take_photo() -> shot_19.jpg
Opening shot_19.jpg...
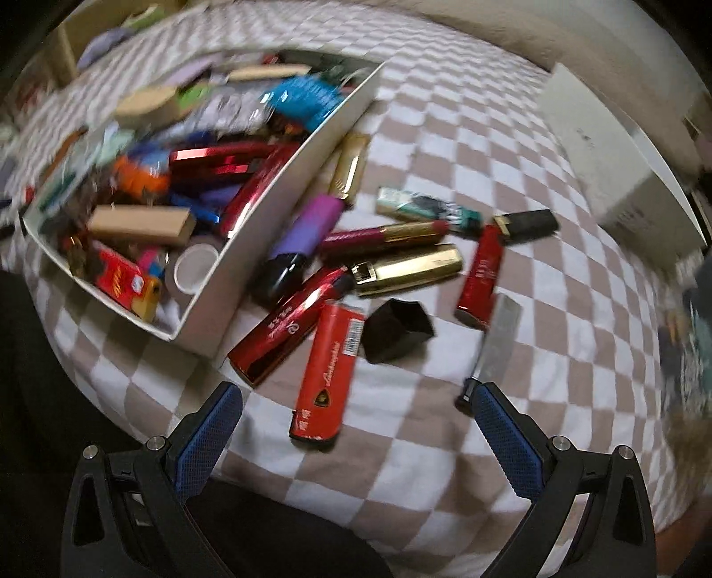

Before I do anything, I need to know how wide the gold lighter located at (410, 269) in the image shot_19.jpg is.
2.2 cm

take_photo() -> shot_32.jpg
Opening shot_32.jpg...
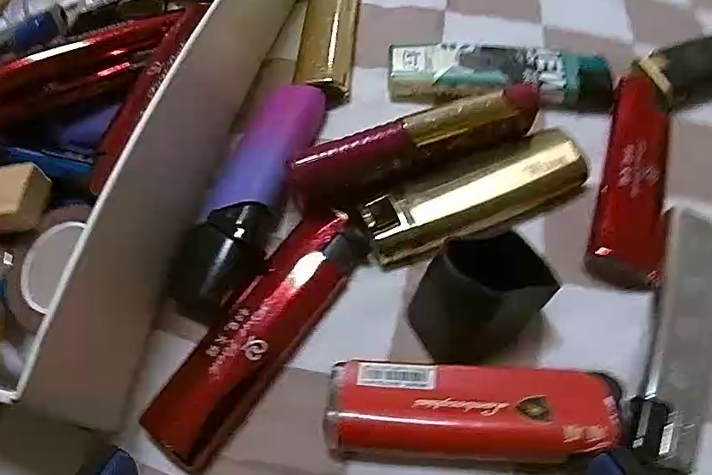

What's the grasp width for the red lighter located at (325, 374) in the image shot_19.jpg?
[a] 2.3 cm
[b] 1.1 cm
a

